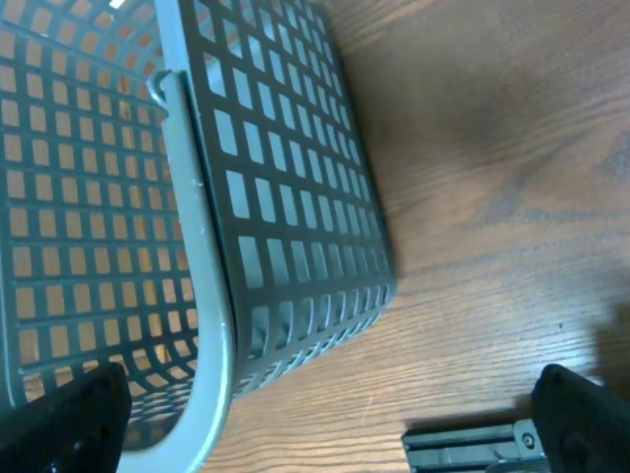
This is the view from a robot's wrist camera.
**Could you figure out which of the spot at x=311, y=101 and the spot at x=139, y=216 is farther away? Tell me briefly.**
That's the spot at x=139, y=216.

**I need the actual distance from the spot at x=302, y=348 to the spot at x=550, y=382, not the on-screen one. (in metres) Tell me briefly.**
About 0.159 m.

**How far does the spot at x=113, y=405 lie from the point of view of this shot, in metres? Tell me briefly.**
0.092 m or so.

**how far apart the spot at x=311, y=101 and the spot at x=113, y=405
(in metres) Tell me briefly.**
It's about 0.288 m.

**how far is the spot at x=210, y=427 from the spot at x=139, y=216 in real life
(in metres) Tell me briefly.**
~0.349 m

